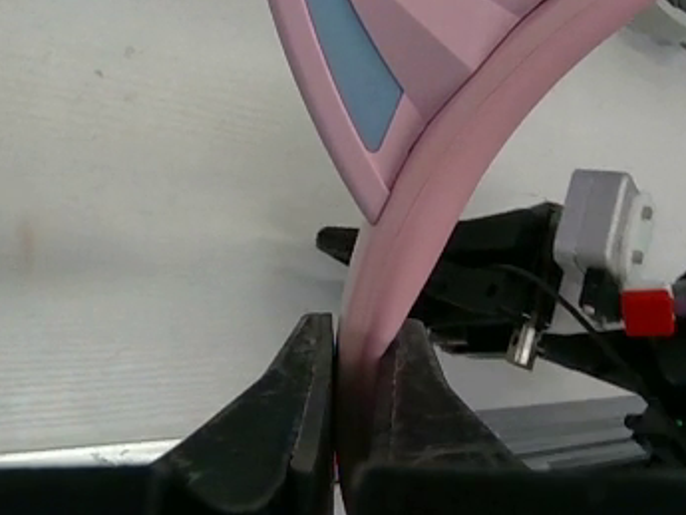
The depth of the surface at (235, 62) is 43.9 cm.
The camera depth at the surface at (76, 333) is 40.2 cm.
For the surface at (543, 187) versus the surface at (515, 78), the deeper object is the surface at (543, 187).
Out of the surface at (26, 171) and the surface at (396, 54), the one further from the camera is the surface at (26, 171).
